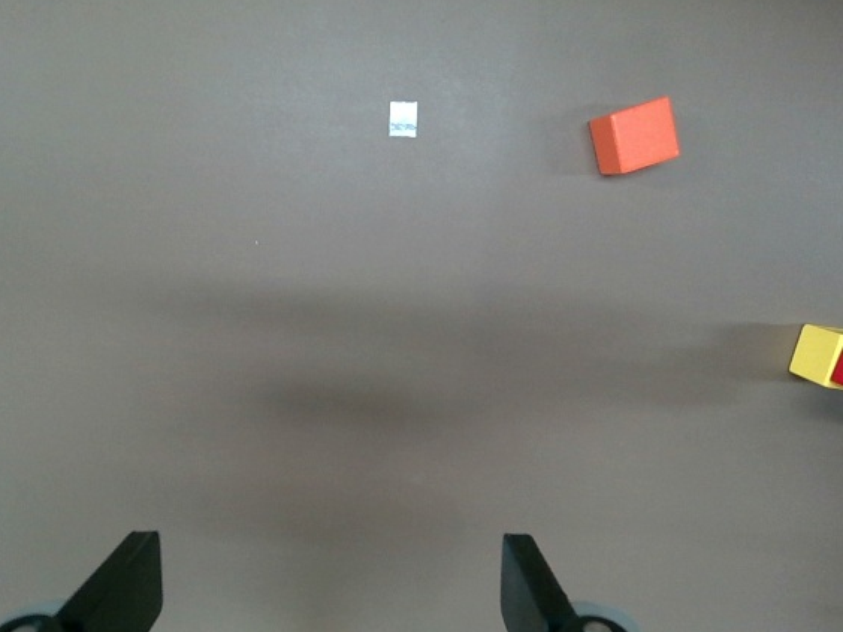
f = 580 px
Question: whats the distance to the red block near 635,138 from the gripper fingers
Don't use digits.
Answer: forty-five centimetres

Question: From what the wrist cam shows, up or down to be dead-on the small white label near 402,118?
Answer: up

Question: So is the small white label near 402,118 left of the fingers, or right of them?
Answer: right

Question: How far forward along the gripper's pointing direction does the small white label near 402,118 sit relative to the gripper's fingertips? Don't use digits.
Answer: thirty-six centimetres

